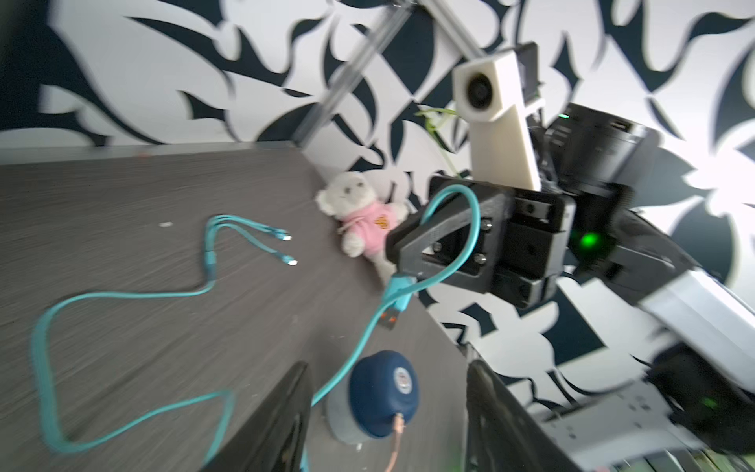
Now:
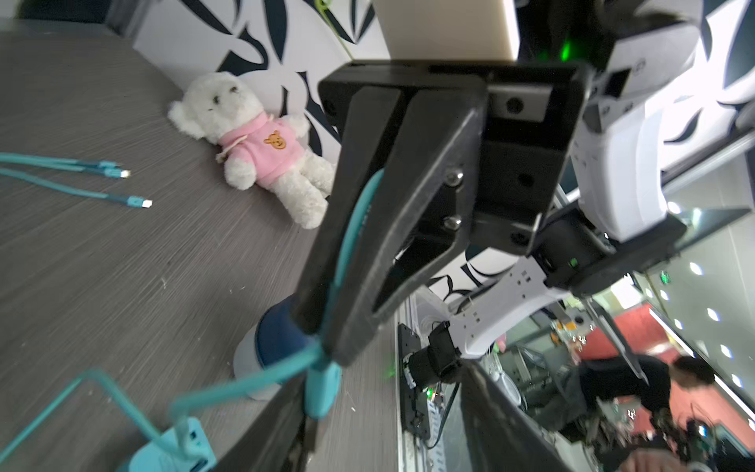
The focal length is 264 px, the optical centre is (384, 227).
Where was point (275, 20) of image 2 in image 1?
[395, 136]
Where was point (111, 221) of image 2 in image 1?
[275, 269]
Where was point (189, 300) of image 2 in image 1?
[307, 337]
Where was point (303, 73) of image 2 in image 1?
[409, 173]
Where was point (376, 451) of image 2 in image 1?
out of view
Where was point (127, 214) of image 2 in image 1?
[283, 265]
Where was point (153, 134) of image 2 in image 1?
[305, 212]
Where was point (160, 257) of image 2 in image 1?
[296, 299]
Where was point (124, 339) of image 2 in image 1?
[269, 354]
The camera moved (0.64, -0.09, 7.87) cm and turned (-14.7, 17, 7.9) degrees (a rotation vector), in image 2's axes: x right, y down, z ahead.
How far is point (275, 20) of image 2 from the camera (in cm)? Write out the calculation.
In image 1: (395, 136)
Lens distortion: small, but non-square pixels can throw off triangulation
Depth ≈ 51.3 cm
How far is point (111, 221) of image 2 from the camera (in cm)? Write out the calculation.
In image 1: (275, 269)
Lens distortion: small
Corrected for the turn = (275, 269) rotated by (14.7, -17, -7.9) degrees = (174, 225)
Parallax in x = 174 - 111 = 63 px
Pixels from centre = 174 - 384 = -210 px
Depth = (focal length · move right - pixels from centre · move ahead) / parallax = (264 · 0.64 - (-210) · 7.87) / 63 = (168.96 - (-1652.7)) / 63 = 1821.66 / 63 = 28.9 cm
